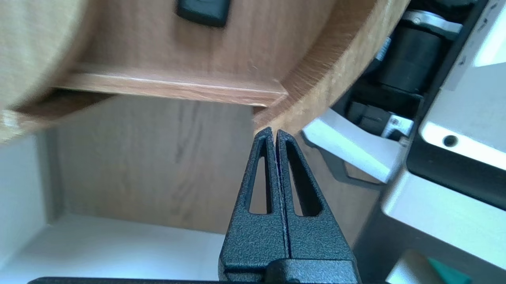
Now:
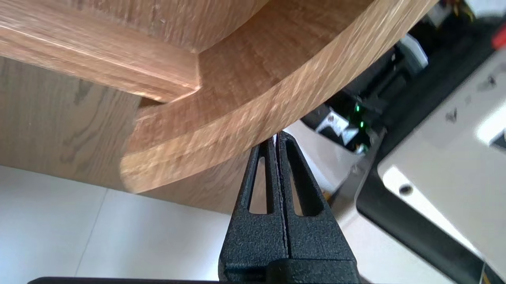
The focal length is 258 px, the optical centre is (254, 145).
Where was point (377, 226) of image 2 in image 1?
[433, 182]
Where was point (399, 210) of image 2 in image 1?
[452, 164]
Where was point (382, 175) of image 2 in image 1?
[422, 134]
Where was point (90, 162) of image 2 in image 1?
[192, 211]
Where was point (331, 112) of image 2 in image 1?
[392, 115]
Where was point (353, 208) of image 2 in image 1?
[406, 172]
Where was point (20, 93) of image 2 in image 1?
[141, 162]
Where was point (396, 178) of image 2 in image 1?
[436, 132]
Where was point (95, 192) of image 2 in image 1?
[199, 237]
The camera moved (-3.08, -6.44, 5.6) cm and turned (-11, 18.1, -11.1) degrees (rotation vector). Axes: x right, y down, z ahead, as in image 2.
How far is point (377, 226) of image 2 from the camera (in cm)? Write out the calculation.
In image 1: (433, 182)
Lens distortion: small
With the camera's turn undone = (433, 182) rotated by (11, -18.1, 11.1) degrees = (325, 152)
Shift in y = 152 - 226 = -74 px
Pixels from centre = 152 - 145 = 7 px
Depth = (focal length * move down - pixels from centre * move ahead) / shift = (258 * (-6.44) - 7 * 5.6) / (-74) = (-1661.52 - 39.2) / (-74) = -1700.72 / (-74) = 23.0 cm
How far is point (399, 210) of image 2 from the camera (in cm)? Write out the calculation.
In image 1: (452, 164)
Lens distortion: small
With the camera's turn undone = (452, 164) rotated by (11, -18.1, 11.1) degrees = (343, 140)
Shift in y = 140 - 210 = -70 px
Pixels from centre = 140 - 145 = -5 px
Depth = (focal length * move down - pixels from centre * move ahead) / shift = (258 * (-6.44) - (-5) * 5.6) / (-70) = (-1661.52 - (-28)) / (-70) = -1633.52 / (-70) = 23.3 cm
